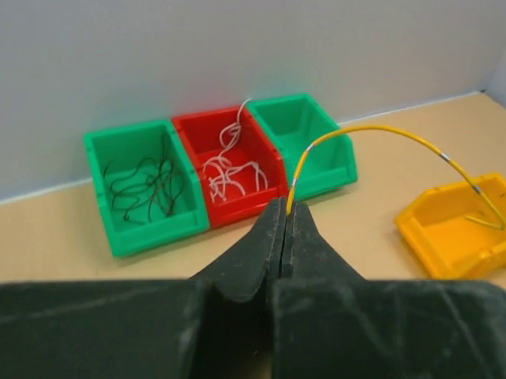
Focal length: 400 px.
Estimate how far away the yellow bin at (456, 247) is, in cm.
53.9
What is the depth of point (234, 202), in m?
0.533
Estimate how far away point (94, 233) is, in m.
0.518
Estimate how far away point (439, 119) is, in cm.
84.3
